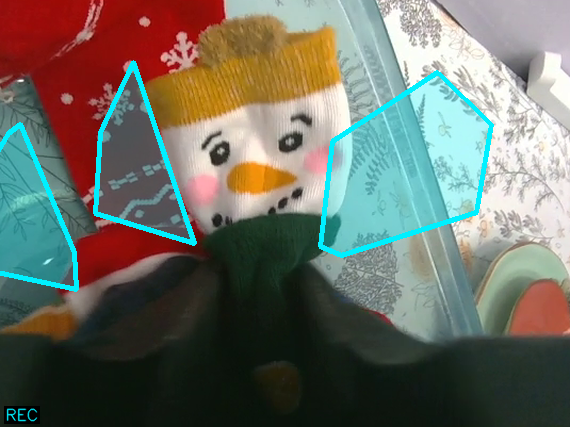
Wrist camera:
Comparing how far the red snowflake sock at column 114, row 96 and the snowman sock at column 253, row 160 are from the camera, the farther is the red snowflake sock.
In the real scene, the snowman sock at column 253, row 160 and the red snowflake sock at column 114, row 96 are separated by 7.7 cm, point to point.
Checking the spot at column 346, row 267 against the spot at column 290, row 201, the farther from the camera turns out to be the spot at column 346, row 267.
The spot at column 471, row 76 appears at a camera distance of 33.9 cm.
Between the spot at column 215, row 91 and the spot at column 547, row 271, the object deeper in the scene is the spot at column 547, row 271.
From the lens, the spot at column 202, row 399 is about 7.5 cm away.
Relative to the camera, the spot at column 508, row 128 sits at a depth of 37.1 cm.
